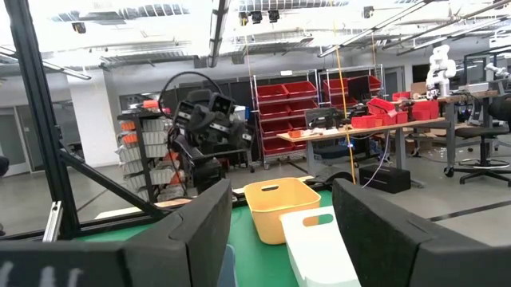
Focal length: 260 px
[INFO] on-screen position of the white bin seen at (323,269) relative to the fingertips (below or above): Below
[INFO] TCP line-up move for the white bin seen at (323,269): Right: 91 mm, then down: 257 mm
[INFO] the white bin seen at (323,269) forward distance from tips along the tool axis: 203 mm
